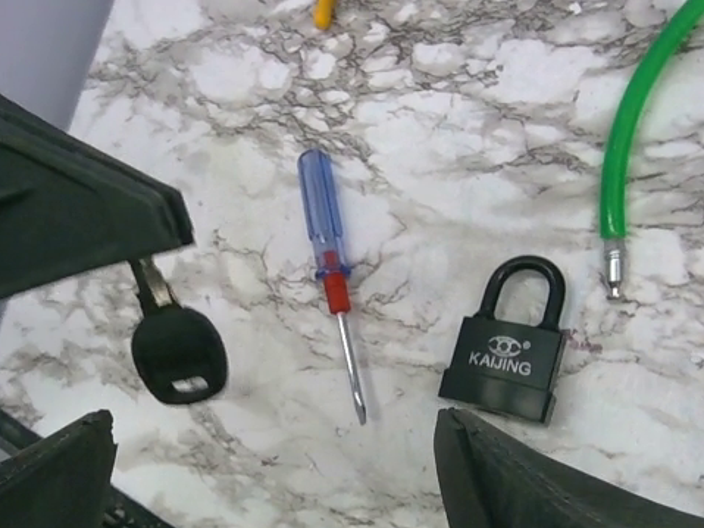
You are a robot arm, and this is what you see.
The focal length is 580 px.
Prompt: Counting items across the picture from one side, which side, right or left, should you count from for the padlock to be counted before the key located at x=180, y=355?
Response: Right

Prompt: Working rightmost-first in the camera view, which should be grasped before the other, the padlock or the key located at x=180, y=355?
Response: The padlock

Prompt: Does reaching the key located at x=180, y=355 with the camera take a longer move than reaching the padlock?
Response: No

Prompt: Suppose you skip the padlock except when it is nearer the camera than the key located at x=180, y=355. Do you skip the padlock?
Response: Yes

